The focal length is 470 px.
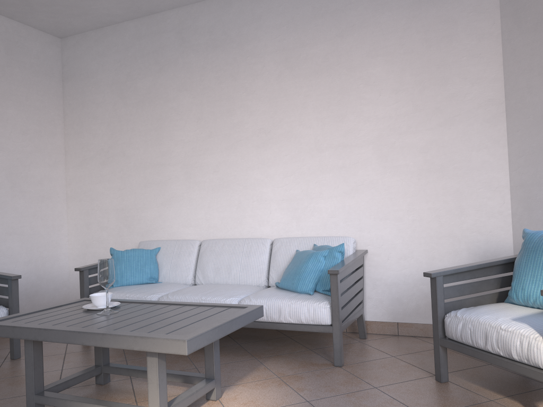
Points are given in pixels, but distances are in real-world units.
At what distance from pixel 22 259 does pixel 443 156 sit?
3.82 metres

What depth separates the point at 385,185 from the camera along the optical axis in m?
3.57

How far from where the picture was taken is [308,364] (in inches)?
116

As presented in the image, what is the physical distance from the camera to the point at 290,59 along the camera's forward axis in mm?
3887

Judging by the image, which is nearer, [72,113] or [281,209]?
[281,209]

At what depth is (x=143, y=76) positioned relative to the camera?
14.8ft

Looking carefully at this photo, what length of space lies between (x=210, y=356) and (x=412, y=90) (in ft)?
7.79

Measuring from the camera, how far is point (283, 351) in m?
3.26

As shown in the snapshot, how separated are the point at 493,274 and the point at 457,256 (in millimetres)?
630

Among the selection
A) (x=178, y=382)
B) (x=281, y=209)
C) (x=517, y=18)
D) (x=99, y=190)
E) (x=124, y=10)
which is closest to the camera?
(x=178, y=382)

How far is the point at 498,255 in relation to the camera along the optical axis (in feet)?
10.7

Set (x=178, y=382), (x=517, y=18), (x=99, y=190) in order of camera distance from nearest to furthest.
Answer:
(x=178, y=382) < (x=517, y=18) < (x=99, y=190)

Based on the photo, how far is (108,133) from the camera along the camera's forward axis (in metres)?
4.69

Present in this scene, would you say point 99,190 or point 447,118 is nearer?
point 447,118

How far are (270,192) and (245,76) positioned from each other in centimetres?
103

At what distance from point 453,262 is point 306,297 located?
114cm

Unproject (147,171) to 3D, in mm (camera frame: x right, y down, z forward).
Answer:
(-1187, -301, 4488)

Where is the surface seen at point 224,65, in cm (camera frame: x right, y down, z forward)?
(-42, -122, 415)

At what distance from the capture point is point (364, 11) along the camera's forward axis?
143 inches

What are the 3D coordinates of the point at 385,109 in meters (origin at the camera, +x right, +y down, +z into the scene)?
(0.86, -0.71, 3.57)

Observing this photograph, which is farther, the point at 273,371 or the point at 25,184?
the point at 25,184

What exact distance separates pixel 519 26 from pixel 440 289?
73.9 inches

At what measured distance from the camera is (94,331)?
206cm
